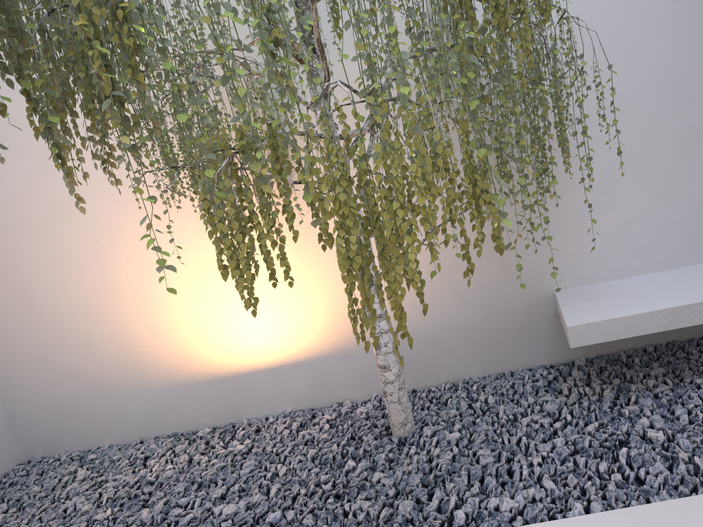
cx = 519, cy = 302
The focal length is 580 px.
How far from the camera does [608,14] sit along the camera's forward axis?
9.33 ft

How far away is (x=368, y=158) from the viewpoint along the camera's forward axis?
1762mm

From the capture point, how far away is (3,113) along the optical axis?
5.17 ft

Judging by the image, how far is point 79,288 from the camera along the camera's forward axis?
10.3 feet

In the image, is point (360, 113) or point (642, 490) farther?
point (360, 113)

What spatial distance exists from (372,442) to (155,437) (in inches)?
60.3

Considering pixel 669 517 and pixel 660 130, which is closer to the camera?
pixel 669 517

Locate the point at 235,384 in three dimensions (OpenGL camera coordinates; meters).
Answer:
(-1.57, -0.47, -3.28)

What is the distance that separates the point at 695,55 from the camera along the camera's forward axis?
9.51 ft

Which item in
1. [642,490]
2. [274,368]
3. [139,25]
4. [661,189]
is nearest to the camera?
[139,25]

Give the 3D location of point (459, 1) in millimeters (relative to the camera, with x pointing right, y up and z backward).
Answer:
(-195, 974, -1869)

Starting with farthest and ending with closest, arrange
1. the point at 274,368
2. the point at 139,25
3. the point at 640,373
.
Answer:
the point at 274,368 > the point at 640,373 > the point at 139,25

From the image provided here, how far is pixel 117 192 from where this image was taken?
3.02 meters

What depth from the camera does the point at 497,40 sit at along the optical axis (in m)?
1.85

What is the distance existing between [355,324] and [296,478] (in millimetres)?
1126

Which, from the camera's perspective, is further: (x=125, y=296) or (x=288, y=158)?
(x=125, y=296)

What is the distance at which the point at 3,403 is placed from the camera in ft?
10.8

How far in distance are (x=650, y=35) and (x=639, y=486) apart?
7.07ft

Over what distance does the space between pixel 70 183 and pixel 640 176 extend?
2.40 metres

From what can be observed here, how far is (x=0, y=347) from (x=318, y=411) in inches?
70.8

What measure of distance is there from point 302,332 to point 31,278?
1.47m

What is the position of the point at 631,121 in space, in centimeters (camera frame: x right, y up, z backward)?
(59, 93, -297)

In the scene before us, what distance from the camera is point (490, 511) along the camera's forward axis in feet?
6.61
